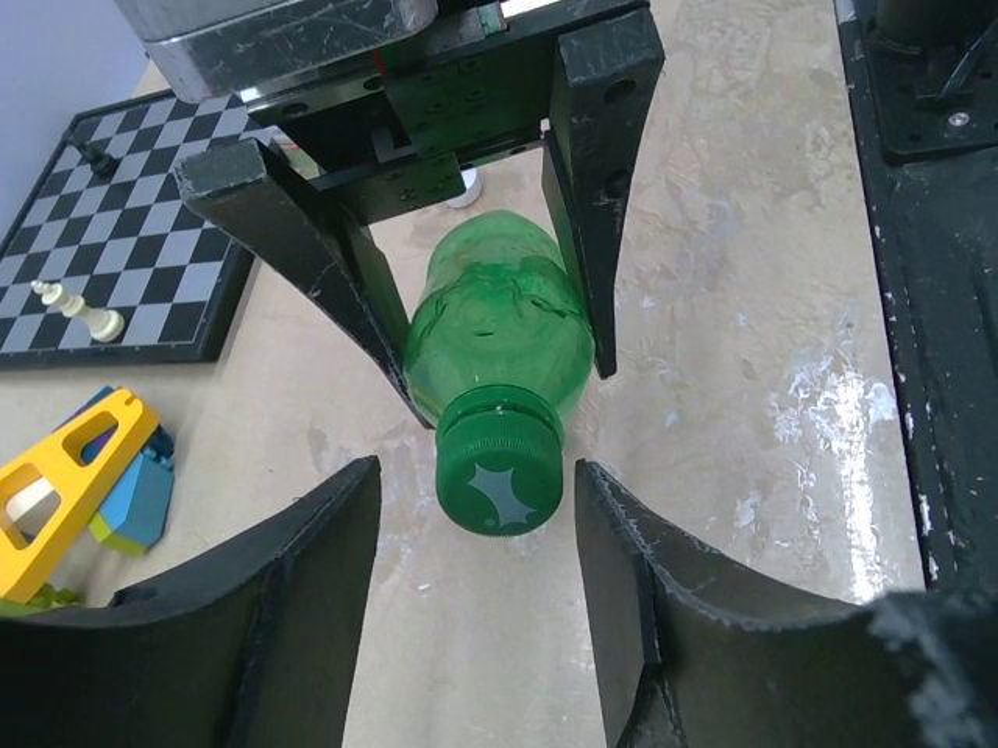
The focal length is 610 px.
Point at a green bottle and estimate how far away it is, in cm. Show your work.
Pixel: (501, 335)
Endpoints: (406, 352), (581, 393)
Apparent size = sqrt((581 - 406)^2 + (393 - 352)^2) = 180 px
Real size: about 5.4 cm
Distance = focal length * real size / apparent size = 610 * 5.4 / 180 = 18.3 cm
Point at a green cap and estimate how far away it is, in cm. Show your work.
Pixel: (501, 435)
Endpoints: (499, 385), (499, 535)
Apparent size = 535 - 385 = 150 px
Real size: about 3.6 cm
Distance = focal length * real size / apparent size = 610 * 3.6 / 150 = 14.6 cm
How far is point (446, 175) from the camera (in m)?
0.197
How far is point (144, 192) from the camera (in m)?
0.542
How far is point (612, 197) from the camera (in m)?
0.169
